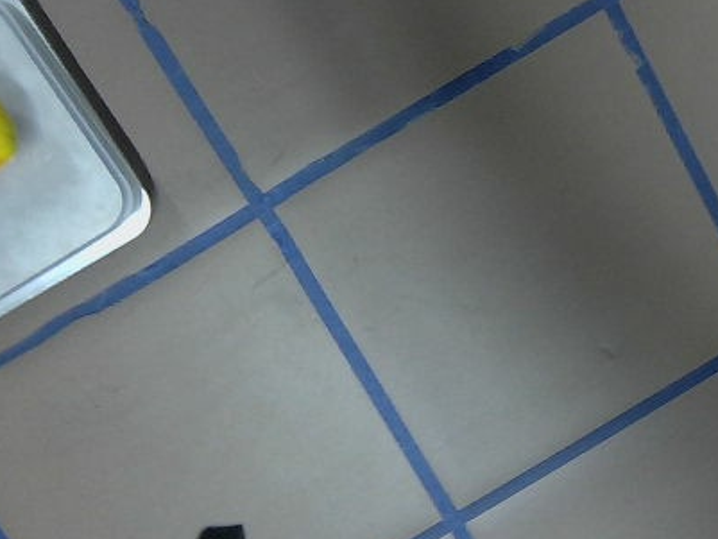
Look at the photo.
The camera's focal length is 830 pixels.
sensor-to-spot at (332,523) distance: 53.6 centimetres
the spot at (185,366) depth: 51.7 centimetres
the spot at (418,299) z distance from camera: 51.2 centimetres
